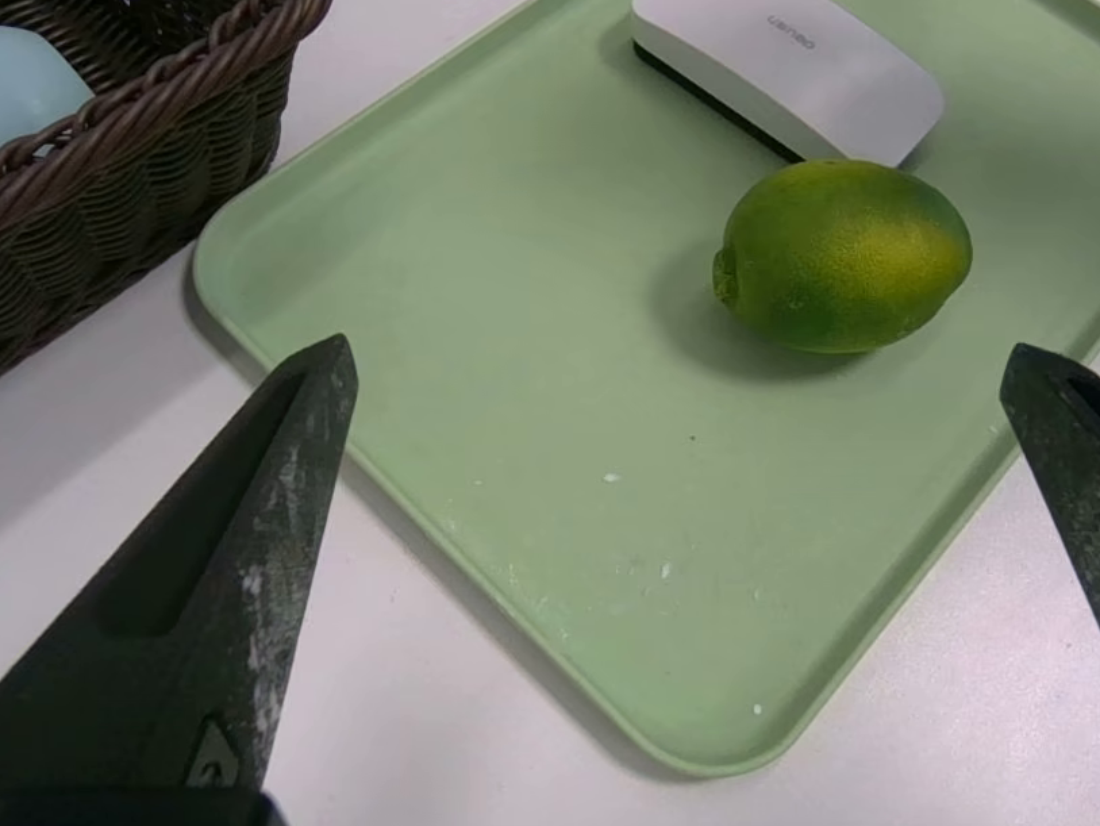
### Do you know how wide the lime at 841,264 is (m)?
0.076 metres

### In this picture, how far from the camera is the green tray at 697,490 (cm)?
29.6 centimetres

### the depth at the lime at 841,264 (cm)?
27.0 centimetres

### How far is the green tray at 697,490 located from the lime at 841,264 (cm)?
8.8 centimetres

